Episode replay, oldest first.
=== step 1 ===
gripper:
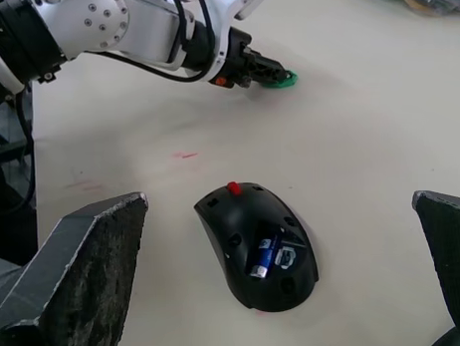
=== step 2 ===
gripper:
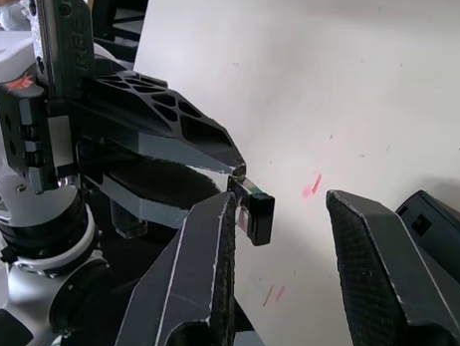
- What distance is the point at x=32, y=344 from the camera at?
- 31.1cm.
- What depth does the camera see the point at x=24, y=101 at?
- 13.3cm.
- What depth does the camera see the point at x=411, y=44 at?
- 19.7cm.
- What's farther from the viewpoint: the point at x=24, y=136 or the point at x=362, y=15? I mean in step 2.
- The point at x=362, y=15.
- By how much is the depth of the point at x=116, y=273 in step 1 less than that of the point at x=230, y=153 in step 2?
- 3.2cm.
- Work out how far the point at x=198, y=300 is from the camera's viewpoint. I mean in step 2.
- 6.0cm.
